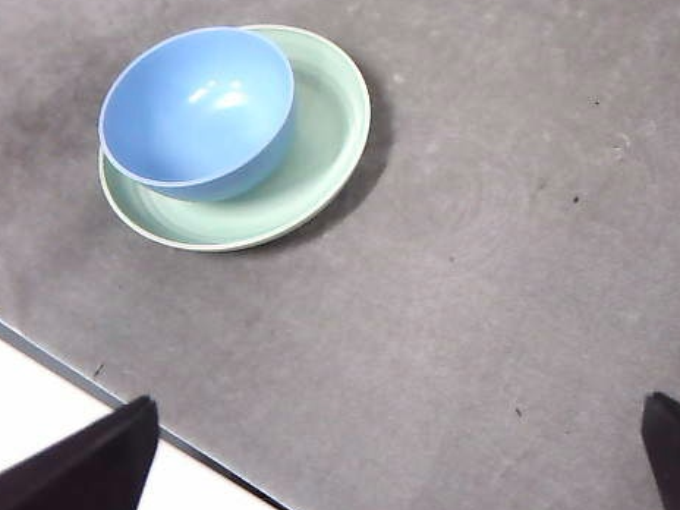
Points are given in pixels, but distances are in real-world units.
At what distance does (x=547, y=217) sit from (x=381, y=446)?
0.179 metres

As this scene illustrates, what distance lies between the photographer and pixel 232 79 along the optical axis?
0.500 m

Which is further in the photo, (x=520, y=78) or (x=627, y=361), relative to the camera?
(x=520, y=78)

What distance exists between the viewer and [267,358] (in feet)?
1.374

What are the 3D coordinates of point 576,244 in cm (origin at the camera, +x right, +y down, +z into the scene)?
(15.0, -0.7, 40.7)

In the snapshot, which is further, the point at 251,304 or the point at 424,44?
the point at 424,44

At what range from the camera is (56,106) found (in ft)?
1.864

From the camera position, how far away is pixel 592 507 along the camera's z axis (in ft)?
1.107

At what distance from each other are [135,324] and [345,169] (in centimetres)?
17.4

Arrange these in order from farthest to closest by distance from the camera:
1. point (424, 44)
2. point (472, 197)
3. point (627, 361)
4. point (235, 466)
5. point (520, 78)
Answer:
point (424, 44)
point (520, 78)
point (472, 197)
point (235, 466)
point (627, 361)

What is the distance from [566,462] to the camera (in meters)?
0.351

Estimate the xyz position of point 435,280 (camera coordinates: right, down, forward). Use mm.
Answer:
(61, 16, 416)

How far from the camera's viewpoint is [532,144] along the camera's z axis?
44.9 centimetres

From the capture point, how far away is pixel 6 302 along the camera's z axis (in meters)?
0.483

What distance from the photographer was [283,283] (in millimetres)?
442

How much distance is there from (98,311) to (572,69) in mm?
374

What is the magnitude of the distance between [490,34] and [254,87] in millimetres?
185

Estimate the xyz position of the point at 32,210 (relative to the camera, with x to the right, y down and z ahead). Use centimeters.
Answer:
(-22.8, -3.3, 51.9)

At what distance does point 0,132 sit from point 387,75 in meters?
0.318

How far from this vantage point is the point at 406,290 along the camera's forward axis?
418 mm

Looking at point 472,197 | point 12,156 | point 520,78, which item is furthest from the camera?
point 12,156

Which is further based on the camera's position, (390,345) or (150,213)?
(150,213)

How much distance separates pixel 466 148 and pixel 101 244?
10.56 inches
